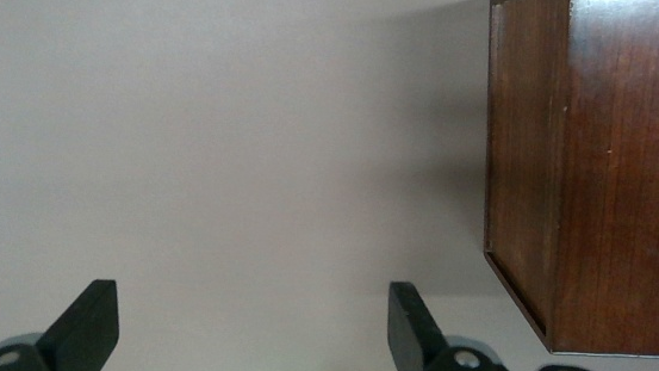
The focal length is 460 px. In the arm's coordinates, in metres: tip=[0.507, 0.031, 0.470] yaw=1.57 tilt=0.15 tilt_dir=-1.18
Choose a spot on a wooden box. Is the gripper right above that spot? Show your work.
Wooden box: at (576, 150)
Going straight down, the gripper lands at: (321, 126)
Gap right in the picture ≈ 0.227 m
Gap up in the picture ≈ 0.008 m (as if seen from straight overhead; perspective puts the point's pixel below the landing spot)
Picture right, in the arm's axes = (cos(yaw), sin(yaw)) = (cos(1.57), sin(1.57)) = (0.001, 1.000)
Picture up, in the arm's axes = (-sin(yaw), cos(yaw)) = (-1.000, 0.001)
Move = gap right * picture right + gap up * picture up = 0.227 * (0.001, 1.000) + 0.008 * (-1.000, 0.001) = (-0.008, 0.227) m
New position = tip + move = (0.507, 0.031) + (-0.008, 0.227) = (0.499, 0.258) m
Distance to move = sqrt((-0.008)^2 + 0.227^2) = 0.227 m
Lined up (within 0.02 m)? 0.227 >= 0.02, so no
